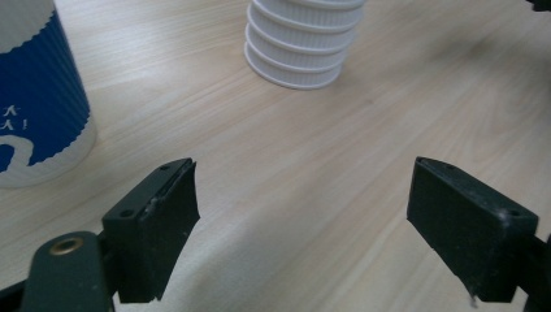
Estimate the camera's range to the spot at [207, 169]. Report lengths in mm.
About 157 millimeters
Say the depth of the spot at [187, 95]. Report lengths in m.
About 0.187 meters
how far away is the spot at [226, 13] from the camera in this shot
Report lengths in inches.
About 10.0 inches
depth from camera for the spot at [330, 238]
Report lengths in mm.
About 144 millimeters
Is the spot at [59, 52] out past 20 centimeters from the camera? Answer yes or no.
No
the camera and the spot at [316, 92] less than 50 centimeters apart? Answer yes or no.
Yes
